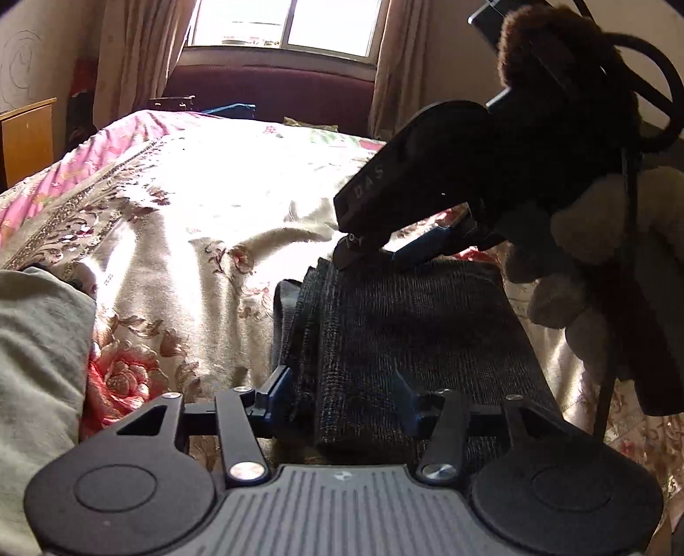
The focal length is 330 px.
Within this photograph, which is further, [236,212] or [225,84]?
[225,84]

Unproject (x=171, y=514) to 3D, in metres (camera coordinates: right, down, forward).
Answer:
(-0.030, 0.041, 0.040)

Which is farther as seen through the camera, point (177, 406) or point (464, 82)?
point (464, 82)

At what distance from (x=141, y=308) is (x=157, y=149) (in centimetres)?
59.1

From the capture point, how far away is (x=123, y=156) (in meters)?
0.59

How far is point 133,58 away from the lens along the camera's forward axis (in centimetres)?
141.0

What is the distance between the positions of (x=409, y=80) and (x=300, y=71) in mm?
724

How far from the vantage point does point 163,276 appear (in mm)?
273

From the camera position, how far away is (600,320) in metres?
0.09

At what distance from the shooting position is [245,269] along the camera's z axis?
0.30 metres

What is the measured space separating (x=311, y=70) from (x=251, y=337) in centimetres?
224.7

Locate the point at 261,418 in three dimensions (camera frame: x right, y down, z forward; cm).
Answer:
(-2.6, 4.4, 9.5)

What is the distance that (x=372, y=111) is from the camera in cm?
197.1

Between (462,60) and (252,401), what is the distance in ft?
8.22

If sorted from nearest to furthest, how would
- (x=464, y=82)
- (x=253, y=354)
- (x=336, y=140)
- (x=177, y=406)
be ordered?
1. (x=177, y=406)
2. (x=253, y=354)
3. (x=336, y=140)
4. (x=464, y=82)

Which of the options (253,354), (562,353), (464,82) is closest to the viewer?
(253,354)

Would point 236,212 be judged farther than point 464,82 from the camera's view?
No

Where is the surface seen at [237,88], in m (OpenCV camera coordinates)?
(-0.664, -1.220, 1.777)

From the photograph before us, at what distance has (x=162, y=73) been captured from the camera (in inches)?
61.24

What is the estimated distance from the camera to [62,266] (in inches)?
9.47

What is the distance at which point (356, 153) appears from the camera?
0.89 m

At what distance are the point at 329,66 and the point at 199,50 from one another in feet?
3.02

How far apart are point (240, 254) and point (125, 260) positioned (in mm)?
124
